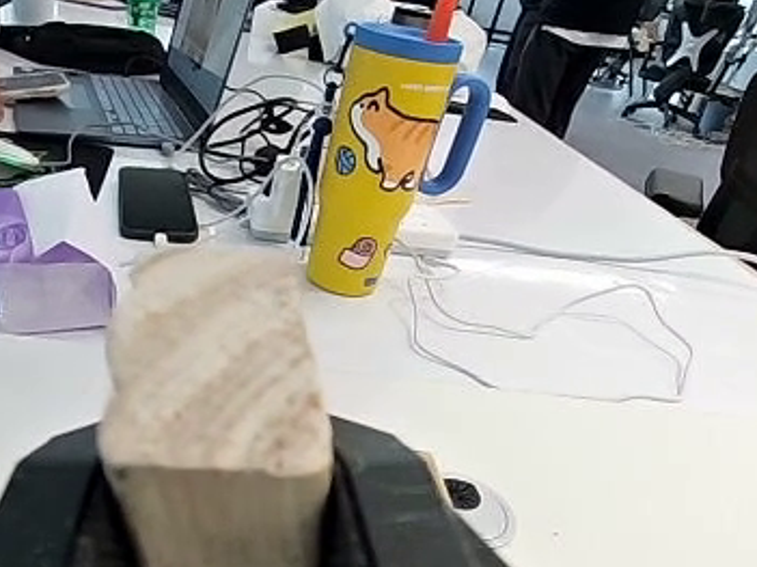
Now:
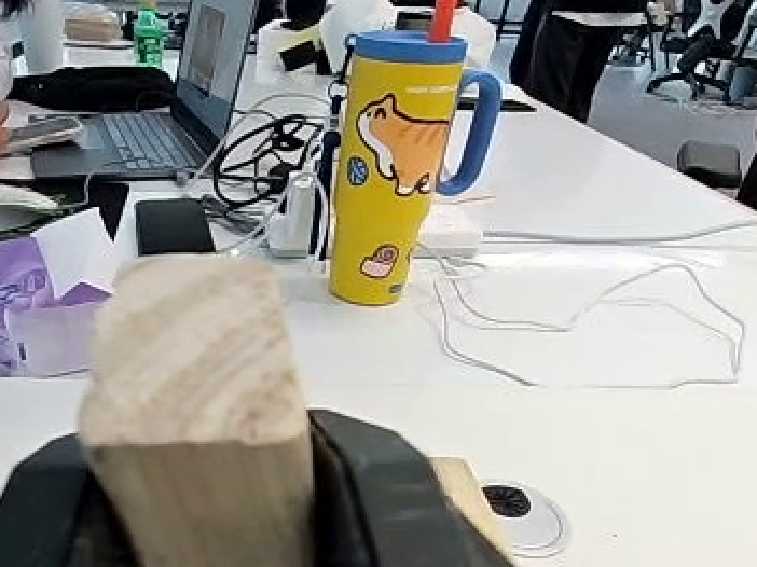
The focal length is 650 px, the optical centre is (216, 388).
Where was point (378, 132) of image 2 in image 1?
[369, 124]
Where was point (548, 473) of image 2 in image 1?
[501, 471]
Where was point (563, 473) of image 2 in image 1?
[516, 472]
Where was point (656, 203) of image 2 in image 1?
[622, 225]
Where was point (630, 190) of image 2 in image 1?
[599, 210]
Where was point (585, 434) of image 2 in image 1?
[537, 437]
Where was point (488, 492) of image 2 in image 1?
[447, 485]
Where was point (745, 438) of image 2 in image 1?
[682, 454]
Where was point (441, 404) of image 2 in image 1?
[405, 397]
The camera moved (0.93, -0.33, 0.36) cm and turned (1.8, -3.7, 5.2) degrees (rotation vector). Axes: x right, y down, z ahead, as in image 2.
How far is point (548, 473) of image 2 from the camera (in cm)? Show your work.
Same point in image 1: (501, 471)
Lens distortion: small
Without the rotation = (501, 471) rotated by (-1.8, 3.7, -5.2) degrees = (561, 466)
Parallax in x = 561 - 548 = 13 px
Pixels from centre = 561 - 216 = 345 px
Depth = (focal length × move right - pixels from centre × move ahead) / parallax = (650 × 0.93 - 345 × 0.36) / 13 = (604.5 - 124.2) / 13 = 480.3 / 13 = 36.9 cm
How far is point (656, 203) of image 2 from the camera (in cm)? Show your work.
Same point in image 1: (622, 225)
Lens distortion: small
Without the rotation = (622, 225) rotated by (-1.8, 3.7, -5.2) degrees = (663, 201)
Parallax in x = 663 - 656 = 7 px, too small to triangulate
Depth ≈ 71.4 cm
